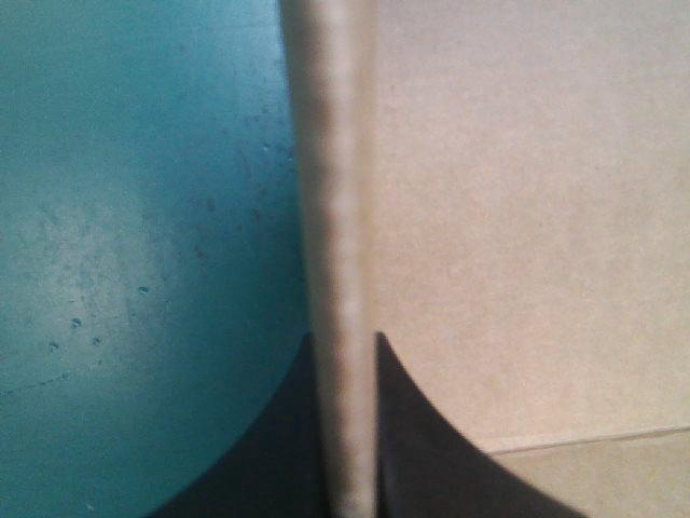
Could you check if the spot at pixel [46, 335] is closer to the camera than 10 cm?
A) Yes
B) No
B
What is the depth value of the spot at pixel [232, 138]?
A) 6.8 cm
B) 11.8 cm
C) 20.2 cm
C
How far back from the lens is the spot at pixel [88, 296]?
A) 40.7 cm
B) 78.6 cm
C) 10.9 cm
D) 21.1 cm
D
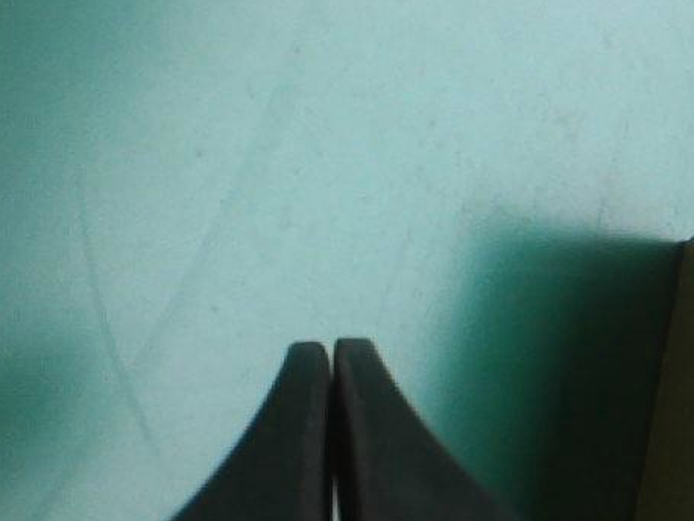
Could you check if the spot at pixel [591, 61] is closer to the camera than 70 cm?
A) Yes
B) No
A
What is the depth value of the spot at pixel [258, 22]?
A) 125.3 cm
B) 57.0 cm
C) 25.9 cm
C
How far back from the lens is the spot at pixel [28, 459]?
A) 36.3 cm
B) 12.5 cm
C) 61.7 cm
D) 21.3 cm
D
